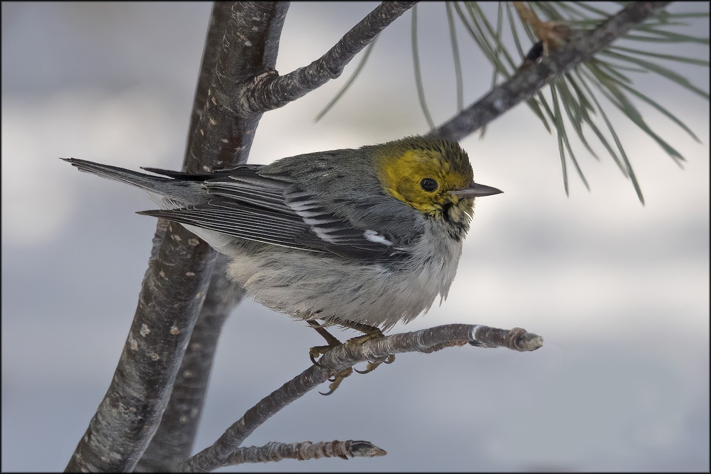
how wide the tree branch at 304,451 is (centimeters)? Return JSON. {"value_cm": 0.5}
